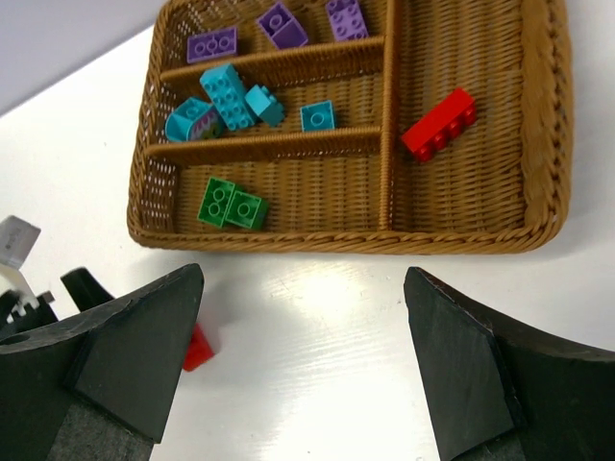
Sweeping your eyes right to left across the picture, which one do you see second, the green lego at (232,204) or the long red lego at (439,124)?
=> the green lego
To close the gap between the green lego at (232,204) and the long red lego at (439,124) by moving only the long red lego at (439,124), which way should the arm slide it in the image, left or right?
=> left
If a gradient fades the image to black at its top edge, which of the green lego at (232,204) or the long red lego at (439,124) would be dimmed more?
=> the long red lego
